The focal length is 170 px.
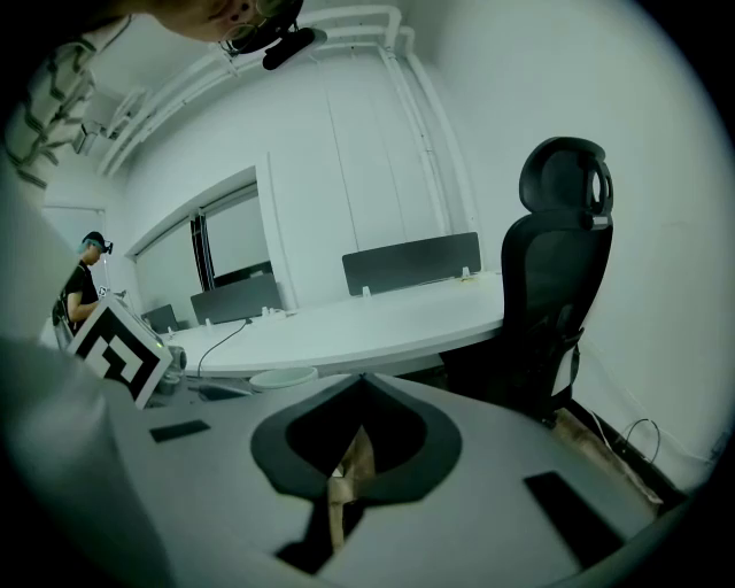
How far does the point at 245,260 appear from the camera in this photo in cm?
121.8

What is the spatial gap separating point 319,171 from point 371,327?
1.00 m

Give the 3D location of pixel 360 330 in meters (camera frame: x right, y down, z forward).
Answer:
(-0.017, 0.120, 0.540)

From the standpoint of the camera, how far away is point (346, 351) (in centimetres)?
42.2

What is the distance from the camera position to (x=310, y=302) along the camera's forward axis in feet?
3.56

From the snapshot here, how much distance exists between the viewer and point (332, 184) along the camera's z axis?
965 millimetres

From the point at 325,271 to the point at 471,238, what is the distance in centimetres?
89.2

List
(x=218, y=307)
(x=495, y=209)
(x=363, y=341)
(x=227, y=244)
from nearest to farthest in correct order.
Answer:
(x=363, y=341), (x=495, y=209), (x=218, y=307), (x=227, y=244)

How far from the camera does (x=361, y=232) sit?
40.09 inches

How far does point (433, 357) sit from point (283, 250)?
1.27 m

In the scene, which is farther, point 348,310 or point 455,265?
point 455,265

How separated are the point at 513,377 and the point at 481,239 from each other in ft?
2.70

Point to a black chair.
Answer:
[562, 286]

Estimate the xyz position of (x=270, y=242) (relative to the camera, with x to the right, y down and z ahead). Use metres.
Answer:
(-0.602, -0.311, 1.009)

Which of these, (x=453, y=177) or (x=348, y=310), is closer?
(x=348, y=310)

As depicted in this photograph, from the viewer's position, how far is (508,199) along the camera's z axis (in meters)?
0.77

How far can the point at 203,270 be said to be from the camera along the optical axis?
1.20 m

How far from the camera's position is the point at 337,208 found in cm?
99.2
